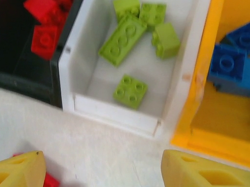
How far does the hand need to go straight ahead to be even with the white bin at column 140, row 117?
9.0 centimeters from the fingertips.
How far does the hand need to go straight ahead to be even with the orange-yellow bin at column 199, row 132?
6.9 centimeters from the fingertips.
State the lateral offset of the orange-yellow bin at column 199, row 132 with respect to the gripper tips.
Maybe 8.9 centimeters right.
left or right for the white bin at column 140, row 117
That's right.
